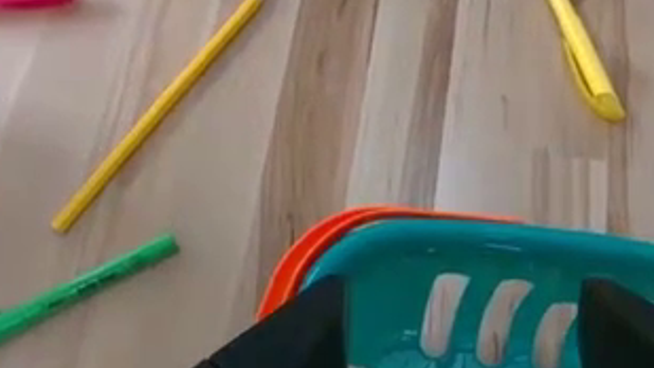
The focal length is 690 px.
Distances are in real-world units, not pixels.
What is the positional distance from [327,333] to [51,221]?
11.95 inches

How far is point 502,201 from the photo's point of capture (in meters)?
0.345

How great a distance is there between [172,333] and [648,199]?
24.7cm

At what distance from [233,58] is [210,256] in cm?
11.1

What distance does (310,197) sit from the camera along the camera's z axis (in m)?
0.353

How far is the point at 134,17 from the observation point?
396mm

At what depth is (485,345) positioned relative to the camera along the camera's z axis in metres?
0.318

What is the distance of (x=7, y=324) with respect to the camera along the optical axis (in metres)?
0.334

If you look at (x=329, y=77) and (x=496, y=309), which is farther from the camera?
(x=329, y=77)

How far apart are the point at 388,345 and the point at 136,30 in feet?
0.725

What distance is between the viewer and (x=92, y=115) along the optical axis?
37.6 cm

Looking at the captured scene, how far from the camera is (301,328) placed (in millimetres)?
85

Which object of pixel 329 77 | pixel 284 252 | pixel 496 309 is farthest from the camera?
pixel 329 77

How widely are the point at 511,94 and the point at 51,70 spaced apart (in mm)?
247

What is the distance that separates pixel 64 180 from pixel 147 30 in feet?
0.307

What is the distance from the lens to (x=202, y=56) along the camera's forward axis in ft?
1.246

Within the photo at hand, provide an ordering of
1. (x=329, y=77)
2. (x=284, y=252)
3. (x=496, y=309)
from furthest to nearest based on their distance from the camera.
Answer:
(x=329, y=77) > (x=284, y=252) > (x=496, y=309)

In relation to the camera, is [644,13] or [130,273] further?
[644,13]

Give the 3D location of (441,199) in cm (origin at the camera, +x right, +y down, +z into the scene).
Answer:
(5.9, 0.8, 34.8)

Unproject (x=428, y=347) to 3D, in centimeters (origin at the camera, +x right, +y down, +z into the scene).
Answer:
(4.8, 7.7, 31.6)

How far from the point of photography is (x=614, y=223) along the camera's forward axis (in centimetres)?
33.6

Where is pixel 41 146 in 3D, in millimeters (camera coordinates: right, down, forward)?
(-145, -19, 372)

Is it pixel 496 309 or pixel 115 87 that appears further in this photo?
pixel 115 87
